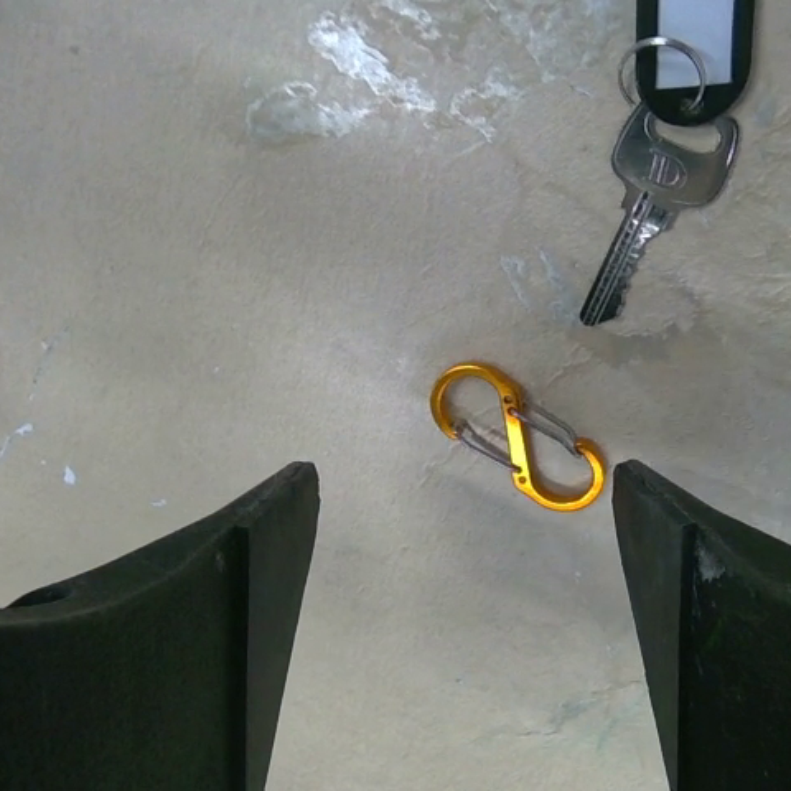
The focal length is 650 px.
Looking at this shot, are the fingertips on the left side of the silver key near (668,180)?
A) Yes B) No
A

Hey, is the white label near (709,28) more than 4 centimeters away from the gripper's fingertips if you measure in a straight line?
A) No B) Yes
B

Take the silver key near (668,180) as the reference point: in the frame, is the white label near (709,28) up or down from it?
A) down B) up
B

